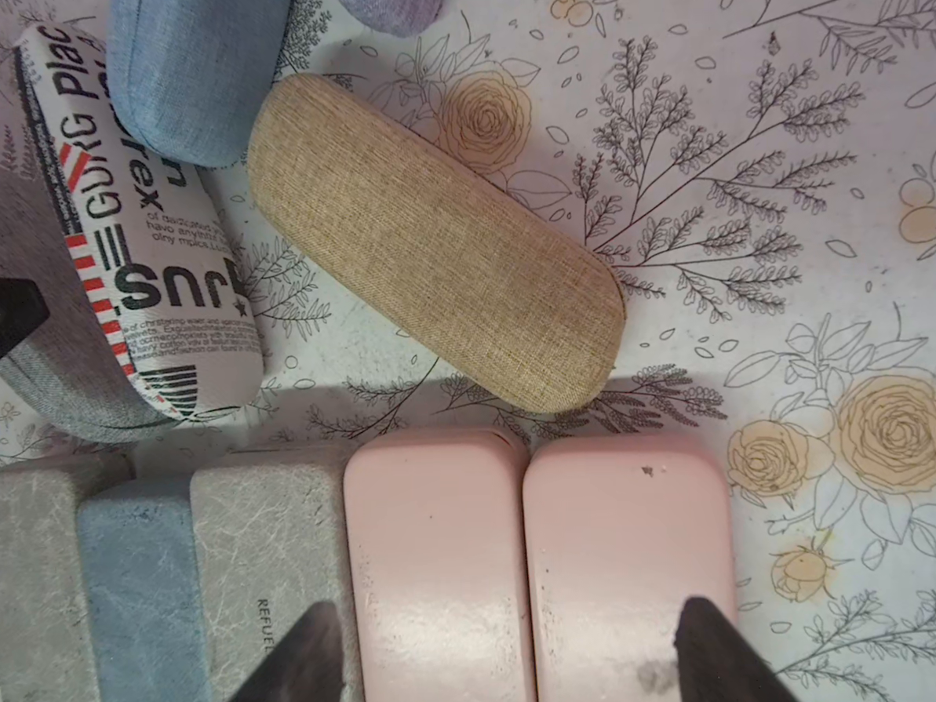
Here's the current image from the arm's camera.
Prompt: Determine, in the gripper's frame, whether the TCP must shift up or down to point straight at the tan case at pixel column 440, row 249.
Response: Up.

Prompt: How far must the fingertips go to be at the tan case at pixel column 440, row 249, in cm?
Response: 12.2 cm.

